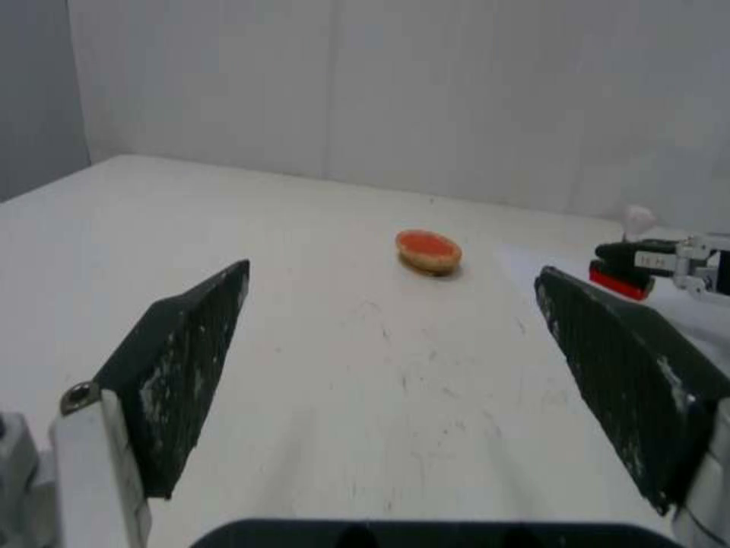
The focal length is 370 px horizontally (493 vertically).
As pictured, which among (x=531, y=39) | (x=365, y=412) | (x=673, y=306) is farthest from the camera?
(x=531, y=39)

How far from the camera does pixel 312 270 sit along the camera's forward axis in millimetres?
350

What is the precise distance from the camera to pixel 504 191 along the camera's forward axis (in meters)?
0.562

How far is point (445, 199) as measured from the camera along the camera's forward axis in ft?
1.826

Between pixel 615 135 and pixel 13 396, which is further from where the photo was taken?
pixel 615 135

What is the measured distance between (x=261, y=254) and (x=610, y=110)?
51.9 cm

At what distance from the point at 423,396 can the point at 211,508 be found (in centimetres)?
12.7

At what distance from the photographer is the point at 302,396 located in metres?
0.223

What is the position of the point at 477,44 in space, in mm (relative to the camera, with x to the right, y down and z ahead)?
(156, -238, 510)

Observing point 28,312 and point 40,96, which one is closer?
point 28,312

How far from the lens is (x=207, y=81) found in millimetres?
519

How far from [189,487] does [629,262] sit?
0.373 m

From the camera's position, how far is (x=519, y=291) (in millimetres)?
362

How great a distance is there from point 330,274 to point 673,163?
0.560 metres

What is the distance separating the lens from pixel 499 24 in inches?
19.86

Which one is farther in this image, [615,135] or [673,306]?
[615,135]

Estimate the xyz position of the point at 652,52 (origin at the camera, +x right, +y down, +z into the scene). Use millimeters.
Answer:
(407, -235, 519)

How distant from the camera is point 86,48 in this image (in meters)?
0.518

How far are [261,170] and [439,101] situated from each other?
272 mm

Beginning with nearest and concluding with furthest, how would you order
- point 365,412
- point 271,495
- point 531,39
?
point 271,495, point 365,412, point 531,39

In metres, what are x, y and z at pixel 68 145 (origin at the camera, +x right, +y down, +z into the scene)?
(-0.488, -0.158, 0.602)

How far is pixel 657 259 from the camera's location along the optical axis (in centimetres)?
31.7

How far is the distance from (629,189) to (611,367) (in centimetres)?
59.9
